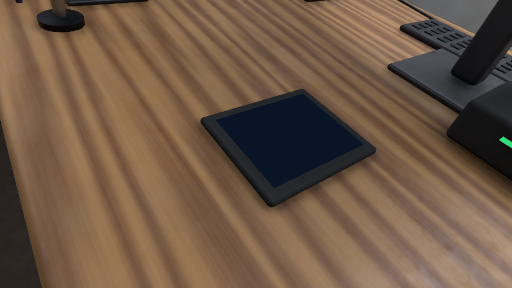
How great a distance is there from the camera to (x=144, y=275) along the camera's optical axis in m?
0.332

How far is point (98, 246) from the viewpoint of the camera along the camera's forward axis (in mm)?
345

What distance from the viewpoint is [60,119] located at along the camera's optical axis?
1.557 ft

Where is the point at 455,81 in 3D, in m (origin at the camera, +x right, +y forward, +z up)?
(0.496, 0.771, 0.155)

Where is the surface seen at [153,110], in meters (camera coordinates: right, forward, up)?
(-0.174, 0.526, 0.057)

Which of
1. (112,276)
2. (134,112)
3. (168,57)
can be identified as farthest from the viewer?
(168,57)

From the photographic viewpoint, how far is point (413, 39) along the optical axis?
985mm

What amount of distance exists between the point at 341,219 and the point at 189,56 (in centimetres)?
46.5

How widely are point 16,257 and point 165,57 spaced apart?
3.051 ft

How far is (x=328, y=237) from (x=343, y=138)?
0.632ft

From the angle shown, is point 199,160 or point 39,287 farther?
point 39,287

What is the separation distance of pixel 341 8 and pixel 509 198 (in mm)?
809

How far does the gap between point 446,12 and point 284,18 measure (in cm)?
256.9

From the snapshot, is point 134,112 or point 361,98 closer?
point 134,112

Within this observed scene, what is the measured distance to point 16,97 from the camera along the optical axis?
1.616 ft

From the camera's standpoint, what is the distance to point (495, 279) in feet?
1.319

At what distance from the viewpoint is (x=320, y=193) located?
45.7 cm

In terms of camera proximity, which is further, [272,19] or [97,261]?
[272,19]

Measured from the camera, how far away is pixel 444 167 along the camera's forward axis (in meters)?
0.549

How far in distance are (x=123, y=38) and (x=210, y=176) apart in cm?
43.0

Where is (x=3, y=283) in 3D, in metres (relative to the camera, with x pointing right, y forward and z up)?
(-0.806, 0.989, -0.445)

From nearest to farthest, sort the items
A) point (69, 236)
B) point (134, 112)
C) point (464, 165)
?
point (69, 236) < point (134, 112) < point (464, 165)

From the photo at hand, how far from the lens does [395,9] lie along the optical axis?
46.70 inches
